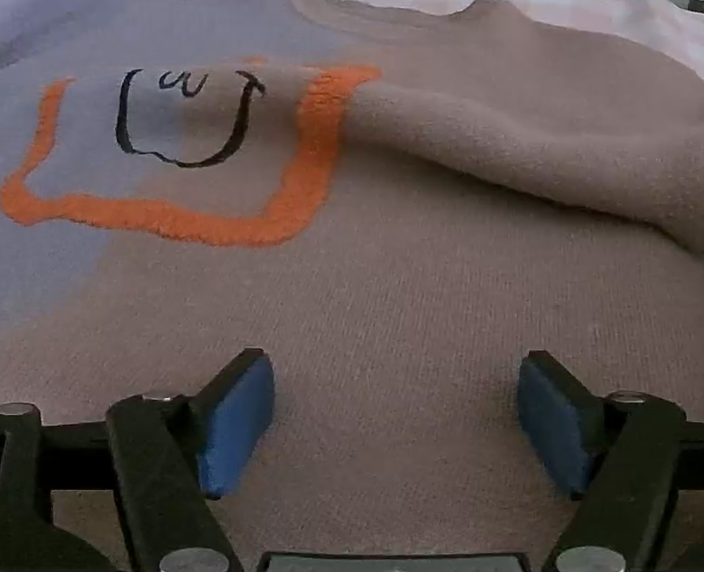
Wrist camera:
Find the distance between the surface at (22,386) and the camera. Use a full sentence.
Measured from the camera, the surface at (22,386) is 15.1 centimeters away.
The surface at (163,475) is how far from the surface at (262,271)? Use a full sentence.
distance from the surface at (262,271) to the surface at (163,475) is roughly 12.7 centimeters
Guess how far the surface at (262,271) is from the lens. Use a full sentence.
In this image, the depth of the surface at (262,271) is roughly 20.0 centimeters.
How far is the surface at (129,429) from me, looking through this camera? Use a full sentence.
Relative to the camera, the surface at (129,429) sits at a depth of 8.8 centimeters.
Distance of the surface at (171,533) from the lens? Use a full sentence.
The surface at (171,533) lies at roughly 6.5 centimeters from the camera.
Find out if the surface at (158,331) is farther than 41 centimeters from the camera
no
